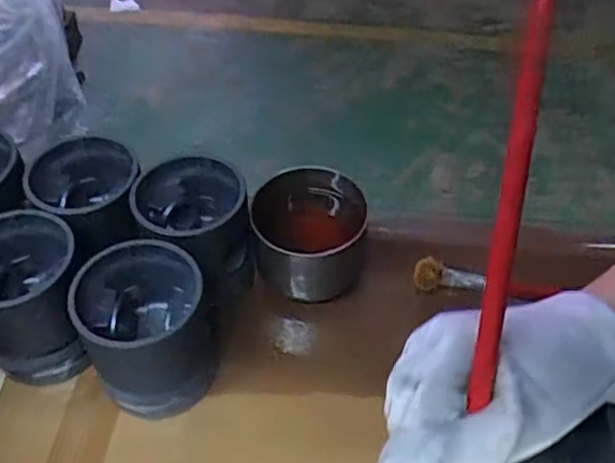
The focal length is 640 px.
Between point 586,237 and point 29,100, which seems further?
point 29,100

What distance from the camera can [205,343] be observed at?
0.515 m

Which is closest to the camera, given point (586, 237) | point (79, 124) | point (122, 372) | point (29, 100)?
point (122, 372)

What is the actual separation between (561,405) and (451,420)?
49 millimetres

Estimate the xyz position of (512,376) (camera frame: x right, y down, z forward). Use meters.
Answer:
(0.085, 0.060, 0.265)

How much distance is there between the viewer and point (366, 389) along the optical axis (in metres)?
0.521

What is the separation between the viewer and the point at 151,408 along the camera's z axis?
490mm

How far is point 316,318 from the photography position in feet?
1.885

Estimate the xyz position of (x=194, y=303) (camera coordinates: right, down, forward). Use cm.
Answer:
(-8.0, 5.1, 45.2)

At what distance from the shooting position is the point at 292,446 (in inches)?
19.74

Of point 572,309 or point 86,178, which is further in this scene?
point 86,178

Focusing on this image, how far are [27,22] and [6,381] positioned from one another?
73.42 inches

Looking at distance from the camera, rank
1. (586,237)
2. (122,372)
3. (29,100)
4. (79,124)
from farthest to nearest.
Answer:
(79,124) > (29,100) > (586,237) > (122,372)

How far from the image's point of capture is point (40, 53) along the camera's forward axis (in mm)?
2093

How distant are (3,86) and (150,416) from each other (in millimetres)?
1804

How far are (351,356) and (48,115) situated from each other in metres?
1.805

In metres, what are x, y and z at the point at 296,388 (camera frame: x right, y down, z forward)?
(-0.009, 0.128, 0.518)

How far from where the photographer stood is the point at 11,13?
2.025m

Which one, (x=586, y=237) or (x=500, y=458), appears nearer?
(x=500, y=458)

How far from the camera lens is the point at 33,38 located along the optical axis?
2.079 meters

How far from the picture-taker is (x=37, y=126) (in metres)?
1.975

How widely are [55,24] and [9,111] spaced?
566 mm

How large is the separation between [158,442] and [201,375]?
0.193 feet
